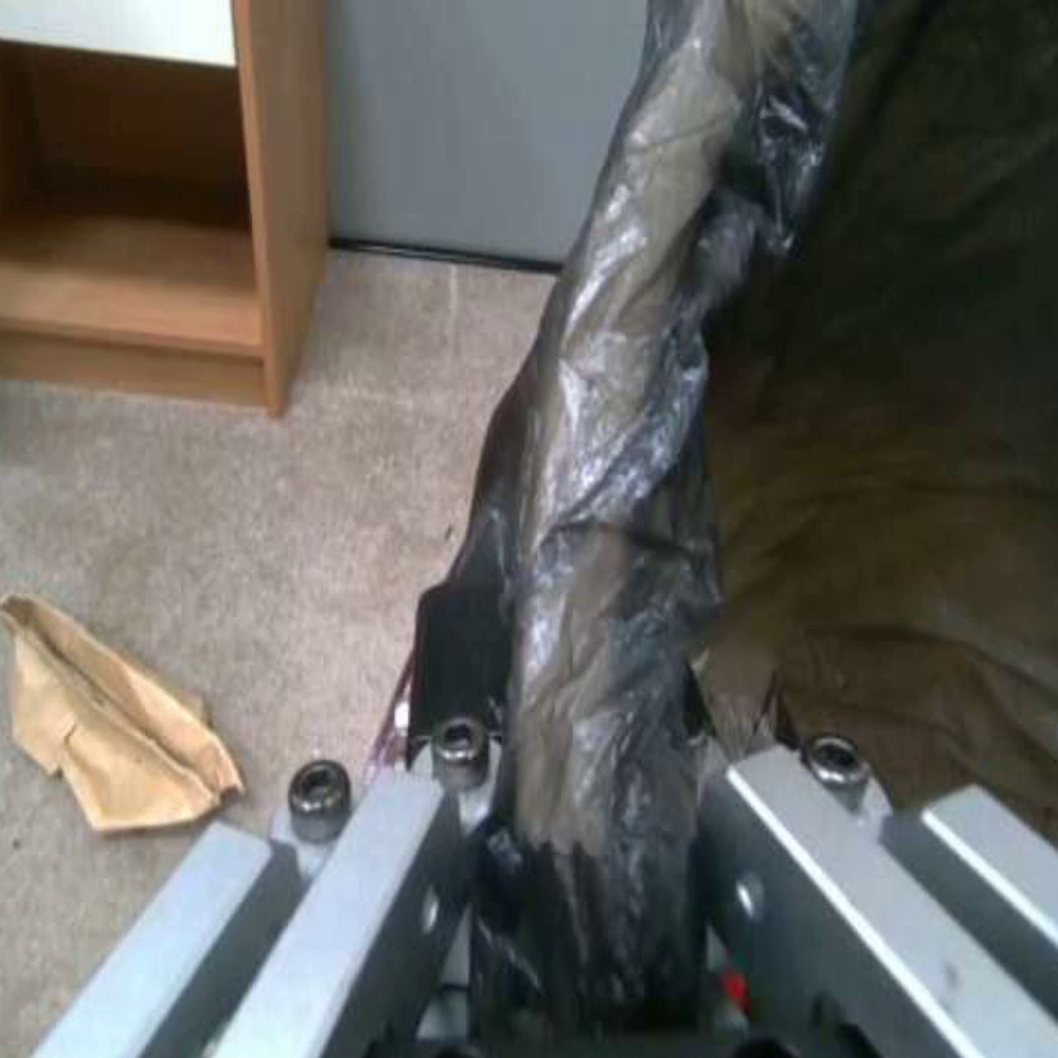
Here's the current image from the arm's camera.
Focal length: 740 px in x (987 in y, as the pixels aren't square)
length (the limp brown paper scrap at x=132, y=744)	8.6 inches
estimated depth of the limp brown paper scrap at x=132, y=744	21.6 inches
